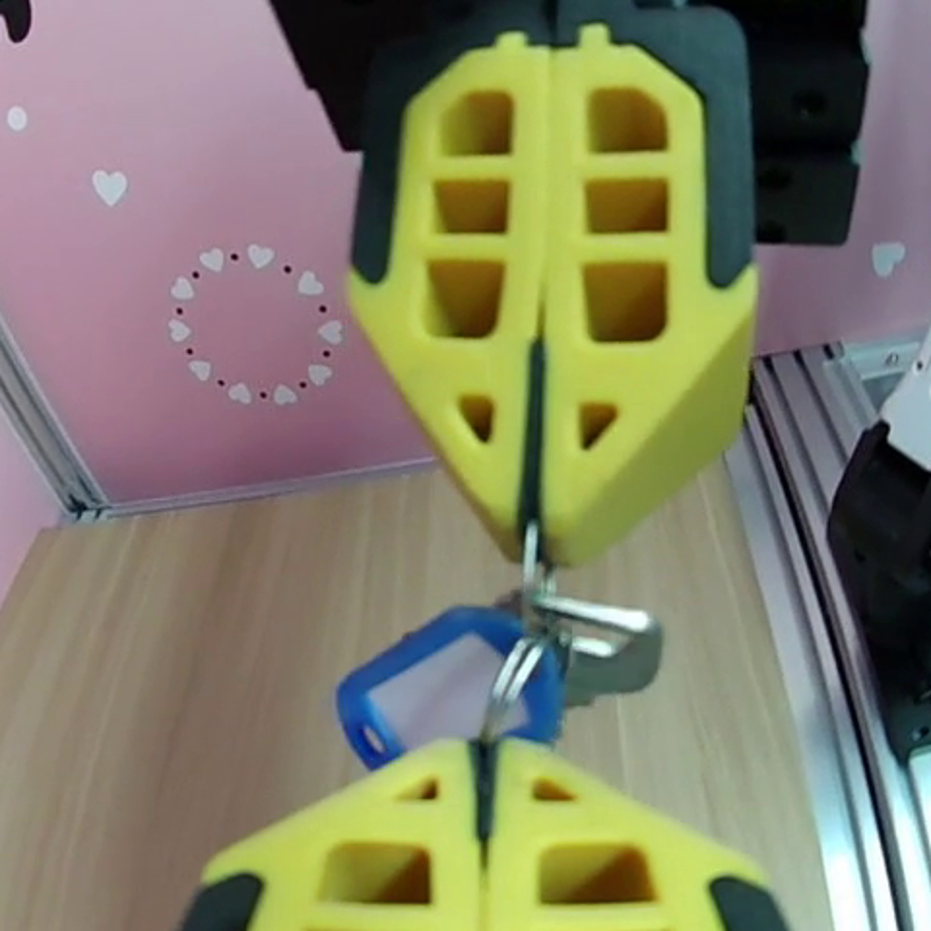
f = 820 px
I need the offset from my fingertips to the blue key tag along my own left/right, up/down and forward/back axes. No need to be exact.
-> left 11mm; up 1mm; forward 13mm
